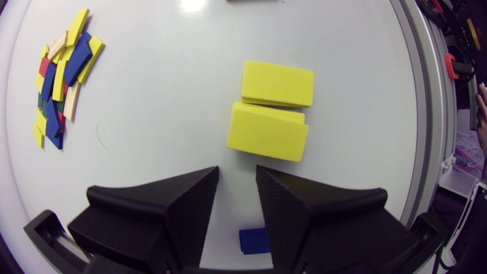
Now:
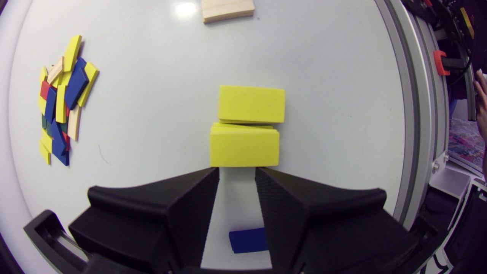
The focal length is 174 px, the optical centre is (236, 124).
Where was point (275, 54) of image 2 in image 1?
[300, 38]
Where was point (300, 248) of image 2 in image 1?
on the gripper
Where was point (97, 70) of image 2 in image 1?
[103, 44]
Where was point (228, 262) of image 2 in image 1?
[235, 261]
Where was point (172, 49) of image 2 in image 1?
[189, 24]
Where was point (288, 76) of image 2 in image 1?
[312, 61]
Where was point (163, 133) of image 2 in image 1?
[172, 114]
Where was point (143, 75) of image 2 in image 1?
[154, 49]
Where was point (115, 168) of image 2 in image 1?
[112, 153]
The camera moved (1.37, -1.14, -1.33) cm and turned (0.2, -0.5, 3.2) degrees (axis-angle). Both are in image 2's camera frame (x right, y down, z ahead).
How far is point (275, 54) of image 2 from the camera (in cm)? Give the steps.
Same point in image 1: (300, 38)
Lens distortion: too large to triangulate
Depth by eye ≈ 11.9 cm
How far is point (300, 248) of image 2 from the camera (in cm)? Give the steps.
Same point in image 1: it moves with the camera, so can't triangulate
Depth by eye ≈ 4.8 cm
